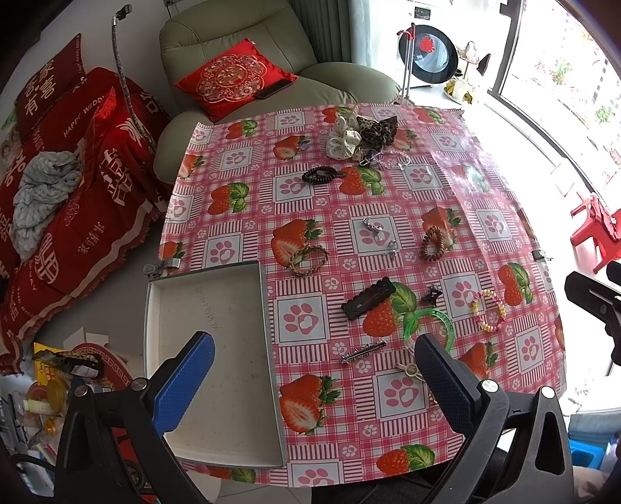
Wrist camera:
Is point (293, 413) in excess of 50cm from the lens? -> No.
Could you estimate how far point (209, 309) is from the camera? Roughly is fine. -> 34cm.
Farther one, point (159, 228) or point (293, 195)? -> Point (159, 228).
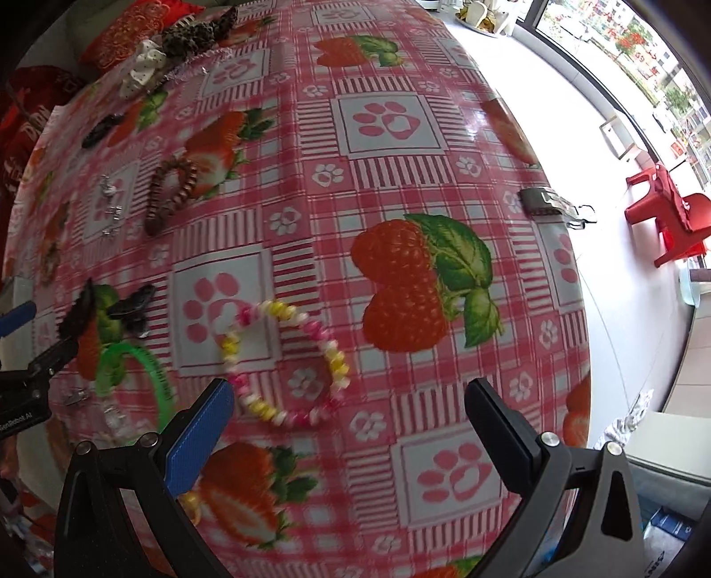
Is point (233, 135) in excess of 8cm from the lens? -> Yes.
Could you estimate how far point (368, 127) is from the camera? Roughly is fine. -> 17cm.
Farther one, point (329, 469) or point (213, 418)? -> Point (329, 469).
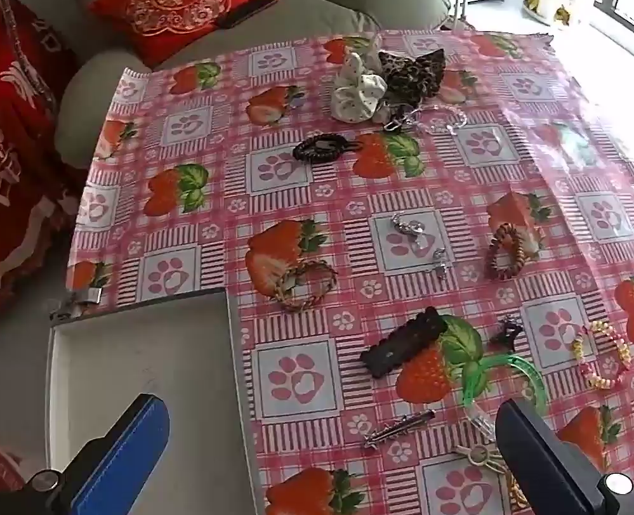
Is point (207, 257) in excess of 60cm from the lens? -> No.
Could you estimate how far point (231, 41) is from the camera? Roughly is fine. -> 81cm.
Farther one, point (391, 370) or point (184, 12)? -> Point (184, 12).
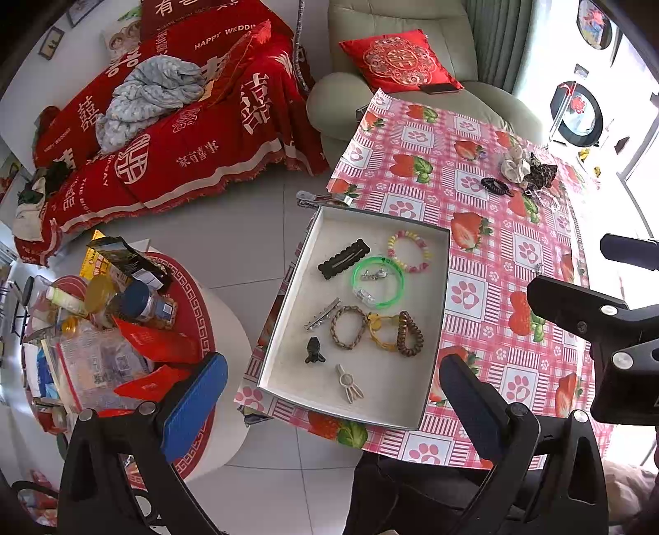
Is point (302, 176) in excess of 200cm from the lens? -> No.
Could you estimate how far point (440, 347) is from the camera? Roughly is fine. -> 33cm.
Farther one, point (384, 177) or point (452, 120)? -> Point (452, 120).
